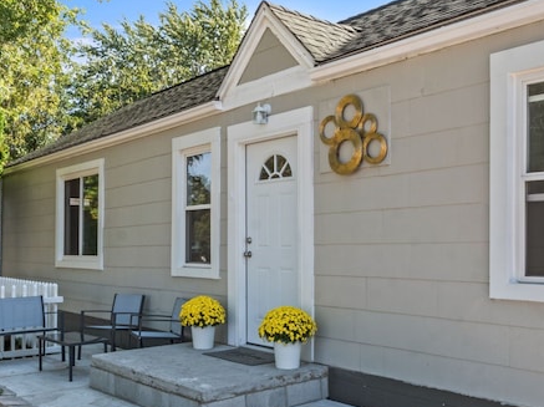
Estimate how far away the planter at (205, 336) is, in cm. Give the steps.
Opposite edges: (191, 337), (214, 337)
Actual size ≈ 25.1 cm
Apparent size = 214 − 191 = 23 px
Focal length ≈ 580 px
Distance from the camera = focal length × actual size / apparent size = 580 × 25.1 / 23 = 633.0 cm
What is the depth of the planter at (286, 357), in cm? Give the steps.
Opposite edges: (274, 355), (301, 355)
Actual size ≈ 24.4 cm
Apparent size = 301 − 274 = 27 px
Distance from the camera = focal length × actual size / apparent size = 580 × 24.4 / 27 = 524.1 cm
